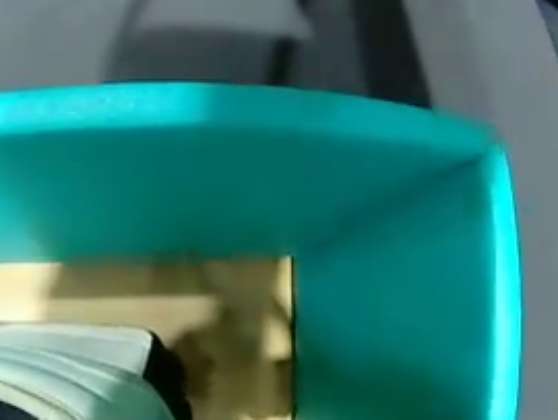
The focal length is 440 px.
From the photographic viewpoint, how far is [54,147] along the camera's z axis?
0.233 ft

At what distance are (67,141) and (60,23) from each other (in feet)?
0.622

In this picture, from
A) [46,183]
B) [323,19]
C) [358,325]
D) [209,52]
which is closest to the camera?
[46,183]

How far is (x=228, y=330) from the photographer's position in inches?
7.68

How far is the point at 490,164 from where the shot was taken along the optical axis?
87 mm

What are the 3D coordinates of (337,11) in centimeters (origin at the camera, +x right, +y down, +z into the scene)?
(4.3, -12.9, 26.2)

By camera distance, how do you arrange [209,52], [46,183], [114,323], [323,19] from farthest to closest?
[323,19] → [209,52] → [114,323] → [46,183]

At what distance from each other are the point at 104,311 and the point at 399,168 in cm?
14.5

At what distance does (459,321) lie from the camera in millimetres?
93

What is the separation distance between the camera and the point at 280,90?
75 mm

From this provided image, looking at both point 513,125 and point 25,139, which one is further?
point 513,125

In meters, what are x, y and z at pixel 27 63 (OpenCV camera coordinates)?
(-0.128, -0.088, 0.201)

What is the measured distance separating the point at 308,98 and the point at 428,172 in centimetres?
3.8

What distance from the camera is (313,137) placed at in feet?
0.258

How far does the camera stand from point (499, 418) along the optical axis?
78 mm

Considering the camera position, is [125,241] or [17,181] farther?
[125,241]

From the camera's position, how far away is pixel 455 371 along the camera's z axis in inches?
3.63

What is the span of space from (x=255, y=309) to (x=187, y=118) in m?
0.145

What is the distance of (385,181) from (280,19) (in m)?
0.180

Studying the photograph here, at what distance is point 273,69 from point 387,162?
16.3 centimetres

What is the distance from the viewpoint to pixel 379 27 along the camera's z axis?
269 mm

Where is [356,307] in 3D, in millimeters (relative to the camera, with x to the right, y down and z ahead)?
(27, 32, 145)

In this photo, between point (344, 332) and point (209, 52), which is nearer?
point (344, 332)
